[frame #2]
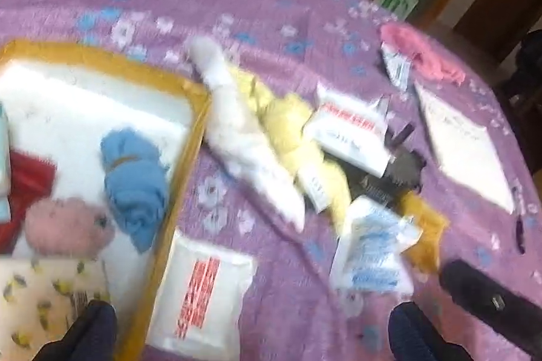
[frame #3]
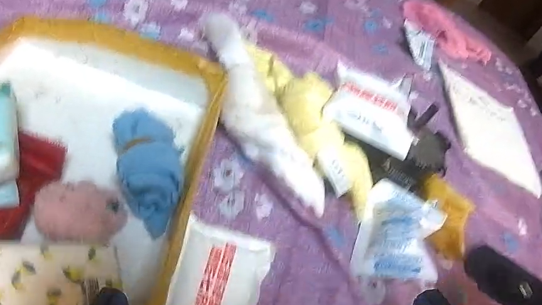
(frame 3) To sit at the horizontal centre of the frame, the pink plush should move right.
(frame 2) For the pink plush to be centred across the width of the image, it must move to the right.
